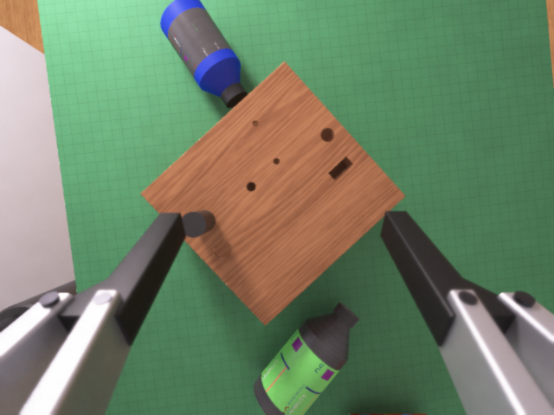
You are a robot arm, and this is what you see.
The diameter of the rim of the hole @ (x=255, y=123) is 6 millimetres.
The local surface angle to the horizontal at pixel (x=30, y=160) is 90°.
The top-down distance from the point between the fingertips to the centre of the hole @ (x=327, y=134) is 97 millimetres.
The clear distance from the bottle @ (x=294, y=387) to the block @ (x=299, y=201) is 46 millimetres.
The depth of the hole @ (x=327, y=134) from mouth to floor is 10 millimetres.
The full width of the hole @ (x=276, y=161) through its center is 7 millimetres.
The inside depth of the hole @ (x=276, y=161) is 4 millimetres.
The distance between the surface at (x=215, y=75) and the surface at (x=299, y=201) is 171 millimetres.
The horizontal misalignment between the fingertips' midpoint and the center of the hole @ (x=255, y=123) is 93 millimetres.
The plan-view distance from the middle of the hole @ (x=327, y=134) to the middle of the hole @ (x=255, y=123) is 76 millimetres.
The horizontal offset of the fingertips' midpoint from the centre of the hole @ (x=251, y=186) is 35 millimetres.
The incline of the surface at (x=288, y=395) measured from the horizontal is 13°.
